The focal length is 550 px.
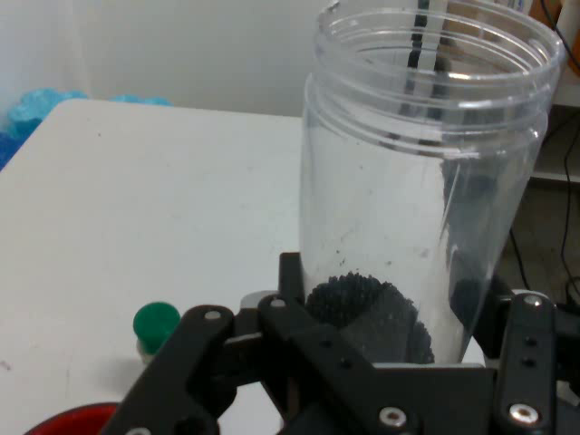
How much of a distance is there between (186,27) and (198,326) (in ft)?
3.40

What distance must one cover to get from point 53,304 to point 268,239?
24.5cm

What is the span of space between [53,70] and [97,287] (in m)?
0.66

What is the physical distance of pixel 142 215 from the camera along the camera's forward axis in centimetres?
68.2

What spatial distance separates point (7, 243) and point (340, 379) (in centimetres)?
62.1

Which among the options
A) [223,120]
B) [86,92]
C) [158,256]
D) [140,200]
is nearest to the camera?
[158,256]

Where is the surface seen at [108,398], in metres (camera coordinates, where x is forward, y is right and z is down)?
(0.495, -0.163, 0.163)

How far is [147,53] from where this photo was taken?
111.5 centimetres

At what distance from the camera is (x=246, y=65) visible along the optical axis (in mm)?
1114

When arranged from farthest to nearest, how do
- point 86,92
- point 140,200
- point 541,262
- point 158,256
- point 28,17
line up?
1. point 541,262
2. point 86,92
3. point 28,17
4. point 140,200
5. point 158,256

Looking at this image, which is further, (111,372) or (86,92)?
(86,92)

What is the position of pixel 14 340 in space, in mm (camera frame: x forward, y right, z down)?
(534, -266, 120)

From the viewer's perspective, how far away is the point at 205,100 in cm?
116.9

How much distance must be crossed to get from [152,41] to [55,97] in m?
0.23

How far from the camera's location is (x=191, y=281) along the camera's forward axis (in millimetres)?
604

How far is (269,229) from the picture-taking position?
0.68 meters

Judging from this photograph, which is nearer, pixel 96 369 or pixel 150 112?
pixel 96 369

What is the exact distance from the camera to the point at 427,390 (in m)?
0.11

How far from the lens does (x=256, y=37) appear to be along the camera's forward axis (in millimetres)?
1078

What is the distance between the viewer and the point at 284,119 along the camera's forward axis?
2.872ft

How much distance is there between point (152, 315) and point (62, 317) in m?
0.17

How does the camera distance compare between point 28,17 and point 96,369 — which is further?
point 28,17

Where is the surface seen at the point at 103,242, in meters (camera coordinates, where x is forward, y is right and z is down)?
(0.641, -0.217, 0.030)
